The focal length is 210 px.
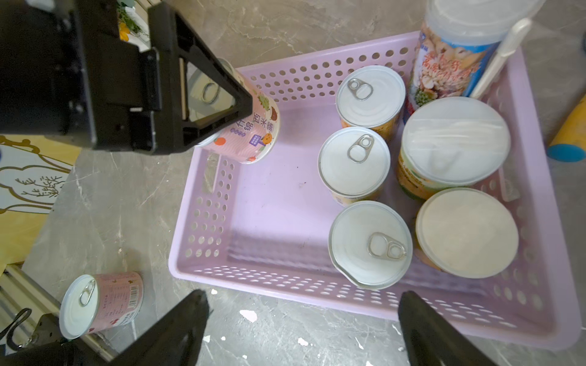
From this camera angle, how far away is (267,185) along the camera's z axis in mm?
316

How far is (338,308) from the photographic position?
17.1 cm

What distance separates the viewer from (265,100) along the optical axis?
20.5 cm

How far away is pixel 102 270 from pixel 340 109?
48.7cm

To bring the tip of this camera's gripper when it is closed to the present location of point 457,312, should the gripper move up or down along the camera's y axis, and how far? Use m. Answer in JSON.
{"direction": "down", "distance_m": 0.050}

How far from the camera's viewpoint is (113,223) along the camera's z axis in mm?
398

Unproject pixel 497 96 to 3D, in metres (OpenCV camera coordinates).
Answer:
(0.182, -0.075, 0.188)

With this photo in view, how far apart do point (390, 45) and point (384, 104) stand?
0.059m

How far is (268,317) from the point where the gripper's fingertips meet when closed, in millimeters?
205

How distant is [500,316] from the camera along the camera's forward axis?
159 millimetres

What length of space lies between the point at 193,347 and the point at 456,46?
0.227 meters

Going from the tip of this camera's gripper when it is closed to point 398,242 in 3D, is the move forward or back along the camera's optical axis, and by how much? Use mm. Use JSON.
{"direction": "forward", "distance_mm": 92}

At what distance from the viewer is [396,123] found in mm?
244

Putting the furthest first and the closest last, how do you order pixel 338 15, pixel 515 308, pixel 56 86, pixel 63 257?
pixel 63 257 → pixel 338 15 → pixel 515 308 → pixel 56 86

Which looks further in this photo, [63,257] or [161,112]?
[63,257]

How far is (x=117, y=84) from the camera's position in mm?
94

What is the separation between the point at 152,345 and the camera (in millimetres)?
67

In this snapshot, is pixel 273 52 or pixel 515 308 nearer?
pixel 515 308

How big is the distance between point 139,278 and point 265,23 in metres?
0.501

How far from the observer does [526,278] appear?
0.152 m

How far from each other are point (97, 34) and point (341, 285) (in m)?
0.252

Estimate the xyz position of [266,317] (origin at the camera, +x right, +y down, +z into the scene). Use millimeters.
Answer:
(-41, 160, 265)

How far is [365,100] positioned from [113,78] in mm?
221

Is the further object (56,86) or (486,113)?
(486,113)

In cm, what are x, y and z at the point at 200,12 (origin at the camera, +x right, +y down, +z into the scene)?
(-24.3, -39.6, 51.0)

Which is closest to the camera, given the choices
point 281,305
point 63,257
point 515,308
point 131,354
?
point 131,354

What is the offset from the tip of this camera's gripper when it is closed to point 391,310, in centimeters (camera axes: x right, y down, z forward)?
(7.2, 4.2, 6.6)
